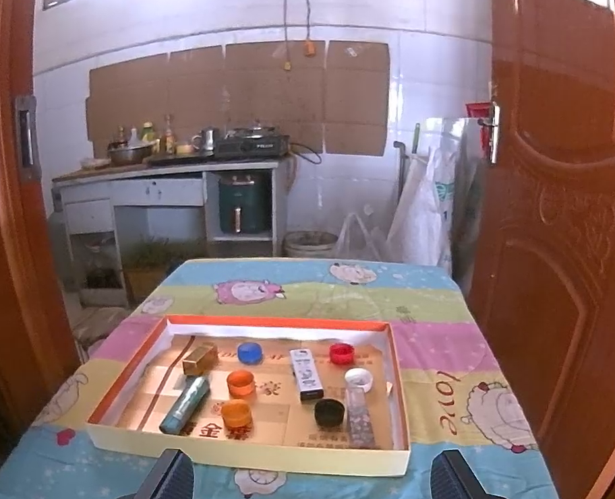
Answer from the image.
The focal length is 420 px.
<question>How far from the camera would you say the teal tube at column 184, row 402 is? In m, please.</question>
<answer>0.386</answer>
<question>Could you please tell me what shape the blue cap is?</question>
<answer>Round</answer>
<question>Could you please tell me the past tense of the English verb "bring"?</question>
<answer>Brought</answer>
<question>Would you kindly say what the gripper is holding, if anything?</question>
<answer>It isn't holding anything.</answer>
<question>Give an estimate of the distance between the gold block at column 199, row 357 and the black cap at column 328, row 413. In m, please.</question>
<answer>0.162</answer>
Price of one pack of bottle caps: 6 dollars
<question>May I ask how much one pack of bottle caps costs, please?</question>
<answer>6 dollars</answer>
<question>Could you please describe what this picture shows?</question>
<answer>A shallow box of colourful caps and other small items sits on a table with a cartoon-patterned cloth, with a kitchen counter in the background and two dark gripper tips at the bottom edge.</answer>
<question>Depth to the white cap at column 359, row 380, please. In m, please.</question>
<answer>0.432</answer>
